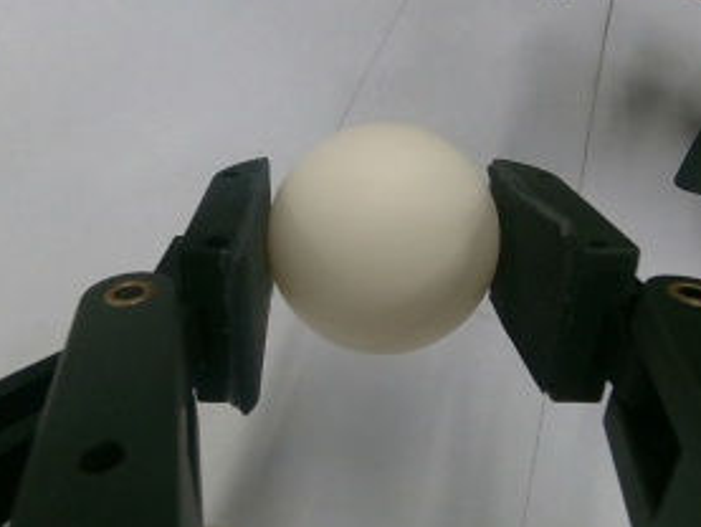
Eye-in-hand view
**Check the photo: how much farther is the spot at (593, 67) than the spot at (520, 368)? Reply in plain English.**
Something like 0.088 m.

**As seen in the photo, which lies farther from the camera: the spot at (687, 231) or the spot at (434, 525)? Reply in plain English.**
The more distant is the spot at (687, 231).

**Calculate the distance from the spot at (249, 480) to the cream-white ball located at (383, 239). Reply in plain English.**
Just about 0.087 m.

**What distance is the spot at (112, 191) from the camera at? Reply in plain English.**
Roughly 0.163 m from the viewpoint.

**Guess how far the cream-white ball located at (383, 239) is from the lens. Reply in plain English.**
That's 0.074 m.

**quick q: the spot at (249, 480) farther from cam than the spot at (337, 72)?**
no

